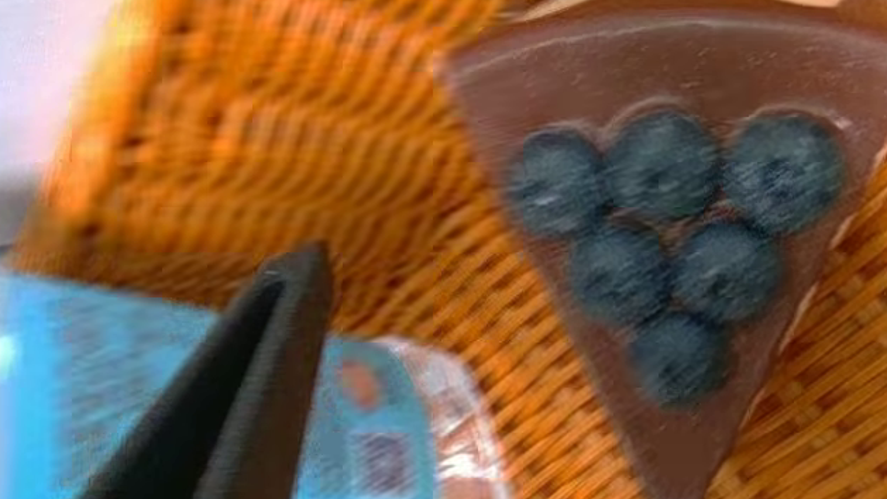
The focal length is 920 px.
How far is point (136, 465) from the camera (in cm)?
8.4
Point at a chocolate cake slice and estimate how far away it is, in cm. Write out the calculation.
Location: (683, 99)
Opposite edges: (442, 72), (819, 267)
Size in pixels = √((819 - 442)² + (267 - 72)²) = 424 px
Physical size ≈ 6.5 cm
Distance = focal length × physical size / size in pixels = 920 × 6.5 / 424 = 14.1 cm
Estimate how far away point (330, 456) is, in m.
0.181
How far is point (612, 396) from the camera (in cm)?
15.5
